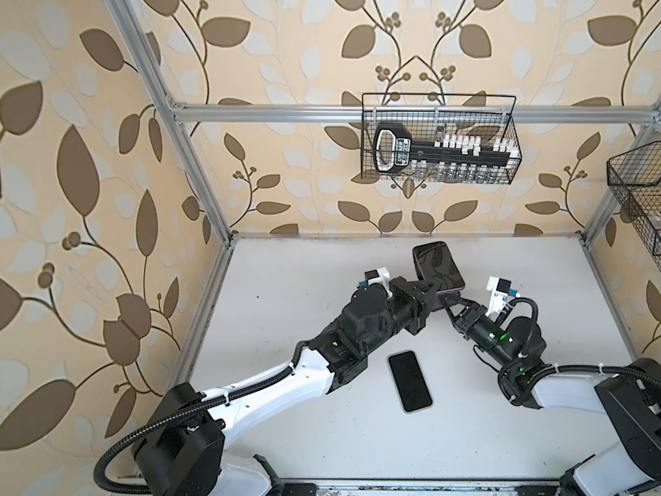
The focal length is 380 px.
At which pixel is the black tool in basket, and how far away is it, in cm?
(394, 150), 85.3 cm
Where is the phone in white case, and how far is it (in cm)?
(411, 384), 90.1 cm
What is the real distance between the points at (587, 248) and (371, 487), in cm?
97.2
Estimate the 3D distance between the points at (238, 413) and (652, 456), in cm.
49.7
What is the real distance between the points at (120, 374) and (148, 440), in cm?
44.9
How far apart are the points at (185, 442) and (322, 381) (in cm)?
18.5
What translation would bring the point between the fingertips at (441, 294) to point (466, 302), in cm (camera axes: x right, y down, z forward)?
4.7, 1.5, -3.9
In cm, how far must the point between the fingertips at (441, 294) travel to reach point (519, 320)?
19.1
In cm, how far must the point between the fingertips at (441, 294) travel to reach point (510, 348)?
20.0
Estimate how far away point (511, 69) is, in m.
0.871
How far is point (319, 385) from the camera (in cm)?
54.9
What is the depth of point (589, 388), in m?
0.536
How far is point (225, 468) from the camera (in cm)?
52.8
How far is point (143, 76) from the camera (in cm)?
85.2
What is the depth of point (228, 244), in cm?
124.7
